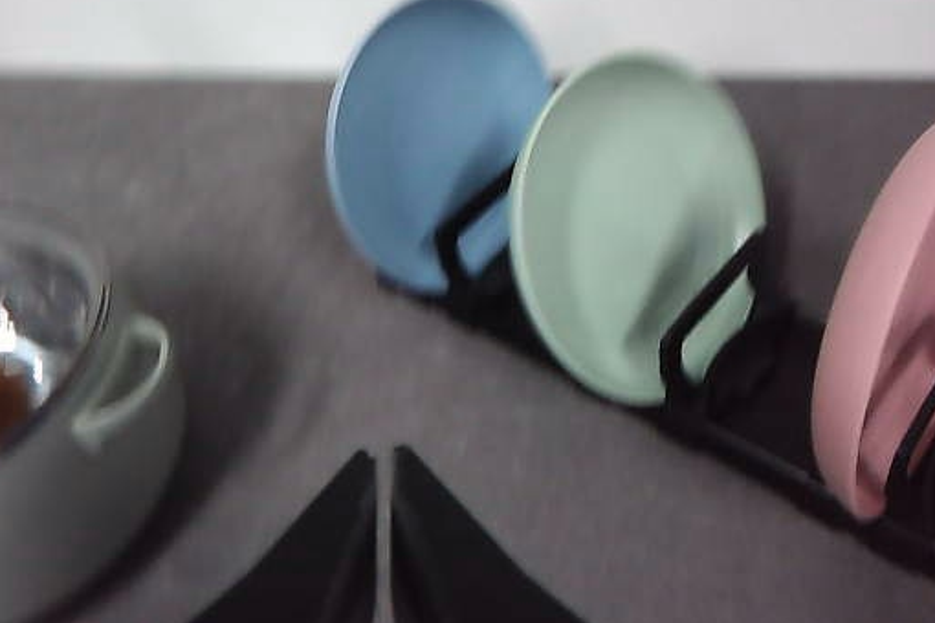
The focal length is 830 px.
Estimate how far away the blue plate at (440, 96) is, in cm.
54.8
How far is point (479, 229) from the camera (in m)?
0.581
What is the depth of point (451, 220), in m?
0.535
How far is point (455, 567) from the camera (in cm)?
8.9
